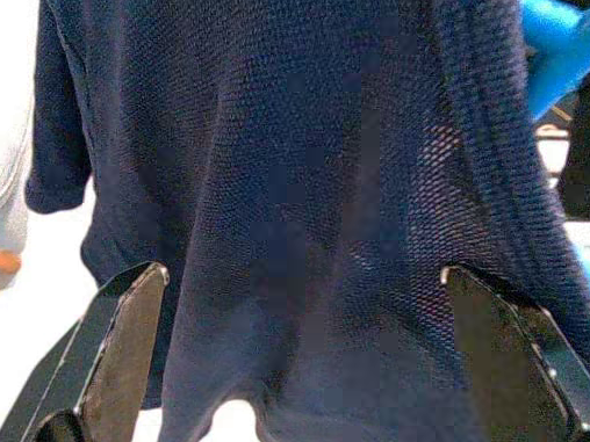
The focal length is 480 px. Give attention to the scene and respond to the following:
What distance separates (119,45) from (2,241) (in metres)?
0.686

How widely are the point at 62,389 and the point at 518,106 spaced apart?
80mm

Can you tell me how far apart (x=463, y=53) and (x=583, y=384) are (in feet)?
0.173

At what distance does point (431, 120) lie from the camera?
83mm

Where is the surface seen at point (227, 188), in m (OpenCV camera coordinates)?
(-0.018, -0.009, 0.121)

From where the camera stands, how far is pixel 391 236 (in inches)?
4.26

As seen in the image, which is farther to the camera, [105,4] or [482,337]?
[105,4]

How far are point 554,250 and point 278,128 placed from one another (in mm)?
60

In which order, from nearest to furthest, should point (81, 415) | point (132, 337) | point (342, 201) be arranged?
point (81, 415)
point (132, 337)
point (342, 201)

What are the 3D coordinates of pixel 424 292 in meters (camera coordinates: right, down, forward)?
(0.031, 0.017, 0.115)

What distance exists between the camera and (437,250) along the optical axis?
0.105 metres

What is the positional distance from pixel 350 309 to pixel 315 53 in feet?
0.242

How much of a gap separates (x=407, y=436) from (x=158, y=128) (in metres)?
0.129

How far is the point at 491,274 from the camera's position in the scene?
0.313 ft

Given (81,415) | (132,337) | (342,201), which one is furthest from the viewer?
(342,201)

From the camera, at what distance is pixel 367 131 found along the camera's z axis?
9.6 cm

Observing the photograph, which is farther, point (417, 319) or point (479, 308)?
point (417, 319)

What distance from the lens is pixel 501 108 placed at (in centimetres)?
7.3

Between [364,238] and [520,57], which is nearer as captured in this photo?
[520,57]

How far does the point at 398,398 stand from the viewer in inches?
5.73

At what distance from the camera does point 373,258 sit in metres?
0.116

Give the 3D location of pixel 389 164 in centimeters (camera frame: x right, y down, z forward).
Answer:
(1.9, -1.2, 9.6)

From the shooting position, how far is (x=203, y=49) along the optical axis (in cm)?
10.5
